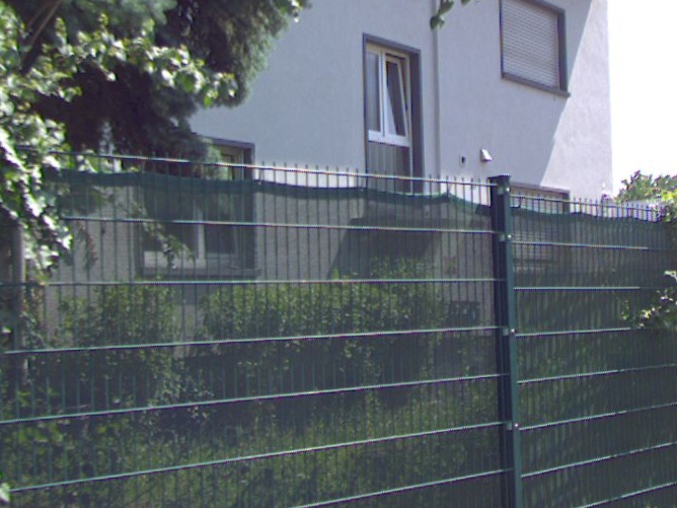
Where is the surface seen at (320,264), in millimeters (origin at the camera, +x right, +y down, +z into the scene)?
(-71, 40, 3814)

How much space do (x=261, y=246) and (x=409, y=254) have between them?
0.75 metres

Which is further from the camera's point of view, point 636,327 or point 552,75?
point 552,75

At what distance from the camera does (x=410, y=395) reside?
4061 mm

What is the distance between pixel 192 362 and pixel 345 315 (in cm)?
70

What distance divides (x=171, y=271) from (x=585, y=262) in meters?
2.35

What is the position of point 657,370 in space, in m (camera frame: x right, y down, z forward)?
(1.68, 0.59, 5.37)

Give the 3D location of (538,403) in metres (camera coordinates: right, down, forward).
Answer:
(0.91, 0.66, 4.64)

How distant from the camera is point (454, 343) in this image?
4.26m

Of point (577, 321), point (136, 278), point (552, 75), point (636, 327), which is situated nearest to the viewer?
point (136, 278)

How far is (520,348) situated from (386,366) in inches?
29.6

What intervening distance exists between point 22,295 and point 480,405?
212cm

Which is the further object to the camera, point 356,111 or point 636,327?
point 356,111

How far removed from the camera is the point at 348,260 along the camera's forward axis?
3891mm

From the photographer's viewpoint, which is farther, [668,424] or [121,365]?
[668,424]

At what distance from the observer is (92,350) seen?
3.18 metres

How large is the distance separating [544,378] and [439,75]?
1030 cm

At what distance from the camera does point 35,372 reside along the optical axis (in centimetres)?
307

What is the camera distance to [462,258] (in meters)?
4.34

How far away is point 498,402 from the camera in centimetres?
445

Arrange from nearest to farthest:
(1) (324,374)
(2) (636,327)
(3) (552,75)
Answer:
(1) (324,374), (2) (636,327), (3) (552,75)

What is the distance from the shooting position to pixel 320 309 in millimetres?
3804

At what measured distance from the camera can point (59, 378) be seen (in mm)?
3116
